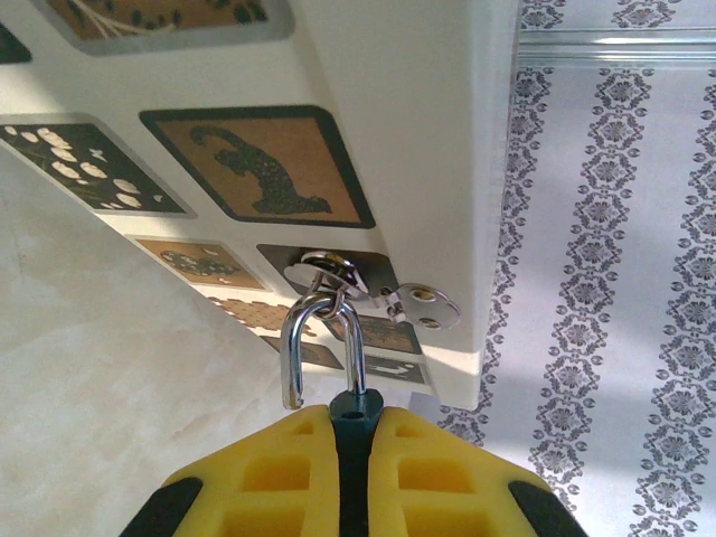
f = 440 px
**Which is further off, the metal hasp at (420, 308) or the spot at (695, 416)?**
Ranking the metal hasp at (420, 308) and the spot at (695, 416) by depth, the farther comes out as the spot at (695, 416).

**Which is further off, the spot at (81, 489) or the spot at (196, 349)?**
Ranking the spot at (81, 489) and the spot at (196, 349) by depth, the farther comes out as the spot at (196, 349).

**Which is further off, the spot at (153, 360) or the spot at (223, 432)?**
Ranking the spot at (153, 360) and the spot at (223, 432) by depth, the farther comes out as the spot at (223, 432).

**In this picture, how far from the camera is the spot at (636, 463) (cm)? A rough figure will do.**
From the lens, the spot at (636, 463) is about 57 cm away.

**Estimate, in the real 3D scene, the distance from the metal hasp at (420, 308) to the spot at (695, 416). Report lengths in cm. A rough figure will do.**
The spot at (695, 416) lies at a distance from the metal hasp at (420, 308) of about 66 cm.

**how far away is the spot at (693, 368) from the camera in this shot
Report lengths in cm. A rough figure will do.**
The photo places the spot at (693, 368) at a depth of 57 cm.

**How much distance lies between the spot at (81, 489) and the spot at (196, 349), point to point (cm)? A rough figure will do.**
A straight line from the spot at (81, 489) to the spot at (196, 349) would be 5 cm long.

**How far is the spot at (223, 432) to the spot at (693, 368) (cm)? A rough figure will do.**
The distance of the spot at (223, 432) from the spot at (693, 368) is about 63 cm.

